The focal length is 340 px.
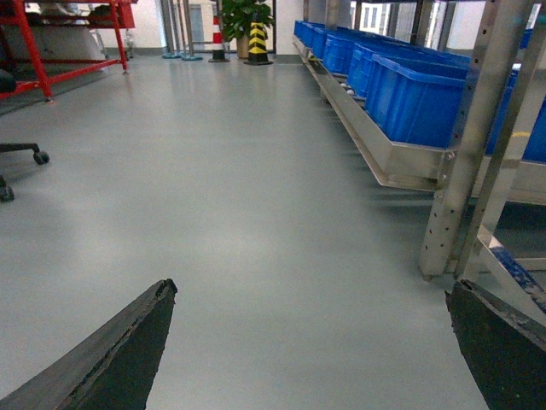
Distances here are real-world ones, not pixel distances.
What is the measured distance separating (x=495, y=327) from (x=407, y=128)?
0.808m

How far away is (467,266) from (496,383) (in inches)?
33.36

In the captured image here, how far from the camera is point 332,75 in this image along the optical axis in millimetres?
1496

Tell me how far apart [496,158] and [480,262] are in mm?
266

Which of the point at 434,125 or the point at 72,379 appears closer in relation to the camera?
the point at 72,379

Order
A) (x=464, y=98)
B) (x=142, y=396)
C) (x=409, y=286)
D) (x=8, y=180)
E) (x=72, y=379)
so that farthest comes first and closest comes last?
1. (x=8, y=180)
2. (x=409, y=286)
3. (x=464, y=98)
4. (x=142, y=396)
5. (x=72, y=379)

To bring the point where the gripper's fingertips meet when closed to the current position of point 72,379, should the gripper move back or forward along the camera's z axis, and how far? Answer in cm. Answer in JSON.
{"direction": "back", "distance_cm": 3.6}

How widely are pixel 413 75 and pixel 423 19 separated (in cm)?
195.3

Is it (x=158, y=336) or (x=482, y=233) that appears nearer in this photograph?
(x=158, y=336)

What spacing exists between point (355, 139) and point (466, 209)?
0.398 m

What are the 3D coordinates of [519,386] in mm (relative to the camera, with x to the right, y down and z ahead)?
(52, 37, 73)

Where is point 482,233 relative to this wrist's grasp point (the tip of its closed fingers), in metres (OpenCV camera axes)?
(0.447, 0.024, 0.661)

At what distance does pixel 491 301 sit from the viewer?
0.274 feet

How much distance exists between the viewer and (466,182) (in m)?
0.760

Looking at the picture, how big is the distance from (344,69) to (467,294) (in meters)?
1.666

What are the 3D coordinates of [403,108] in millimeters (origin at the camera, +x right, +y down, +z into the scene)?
(293, -246, 805)

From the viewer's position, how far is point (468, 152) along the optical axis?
72.4 cm

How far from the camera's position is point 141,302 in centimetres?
8.8

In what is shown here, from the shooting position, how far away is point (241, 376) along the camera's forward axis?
691 millimetres

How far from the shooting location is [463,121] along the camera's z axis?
0.702 metres

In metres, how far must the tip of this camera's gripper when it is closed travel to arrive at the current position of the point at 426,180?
0.818

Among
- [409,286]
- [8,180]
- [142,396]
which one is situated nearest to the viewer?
[142,396]

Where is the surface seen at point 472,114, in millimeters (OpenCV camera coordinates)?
(388, -197, 682)

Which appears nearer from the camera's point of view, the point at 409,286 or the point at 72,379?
the point at 72,379

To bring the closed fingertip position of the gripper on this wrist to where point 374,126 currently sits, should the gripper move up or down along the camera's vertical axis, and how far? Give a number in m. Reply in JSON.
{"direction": "up", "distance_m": 0.248}

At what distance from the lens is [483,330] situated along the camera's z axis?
0.082 meters

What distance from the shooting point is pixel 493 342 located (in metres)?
0.079
